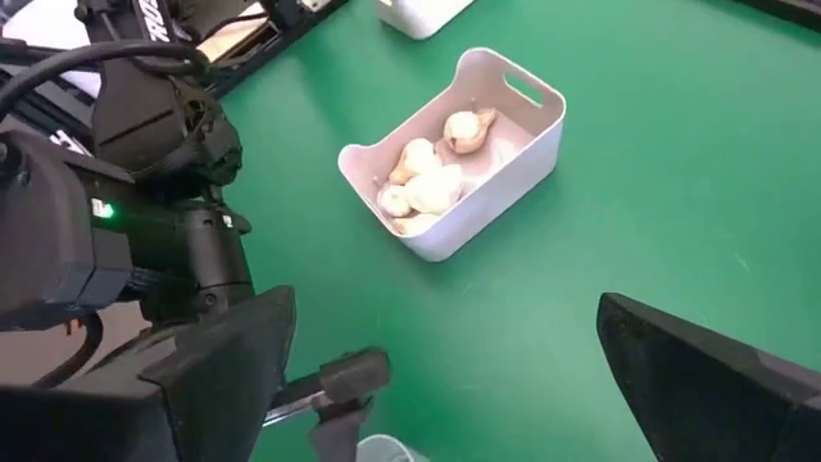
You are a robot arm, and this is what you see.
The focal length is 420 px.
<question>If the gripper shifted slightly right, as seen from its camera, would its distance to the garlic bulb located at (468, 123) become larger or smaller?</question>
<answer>Smaller</answer>
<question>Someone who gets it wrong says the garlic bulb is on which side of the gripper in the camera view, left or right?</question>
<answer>Left</answer>
